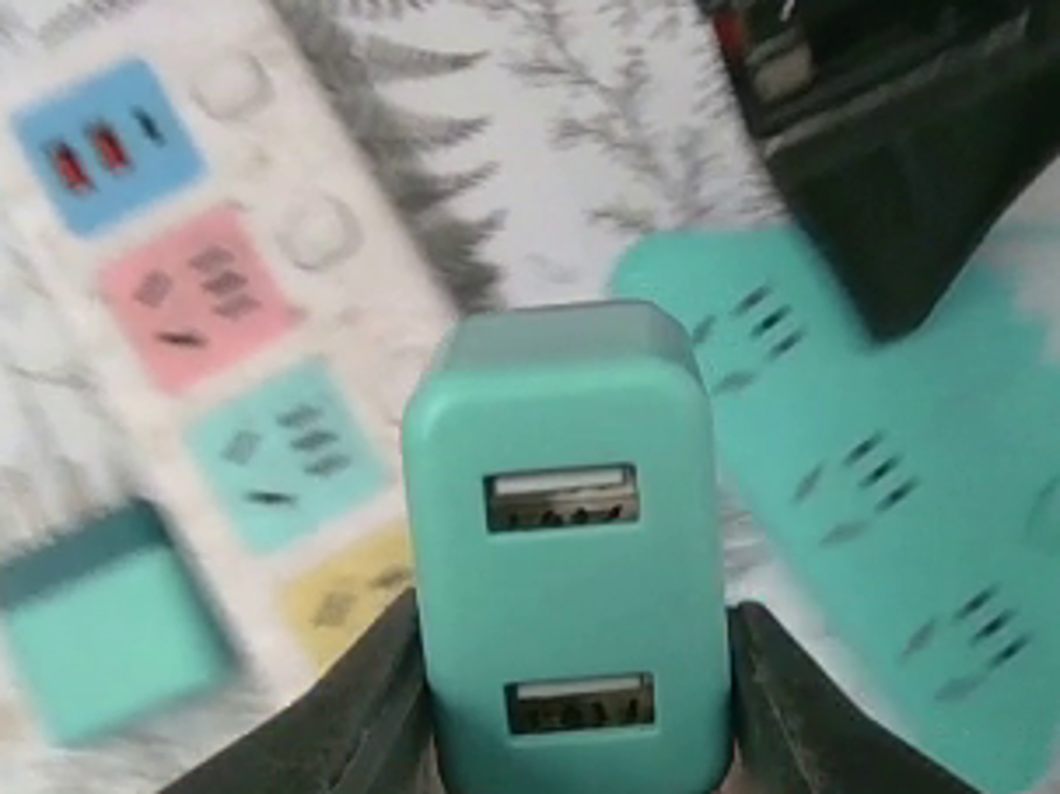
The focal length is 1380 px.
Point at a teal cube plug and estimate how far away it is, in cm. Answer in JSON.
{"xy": [103, 613], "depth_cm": 29.8}
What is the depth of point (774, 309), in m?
0.313
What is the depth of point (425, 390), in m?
0.111
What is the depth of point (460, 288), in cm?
34.5
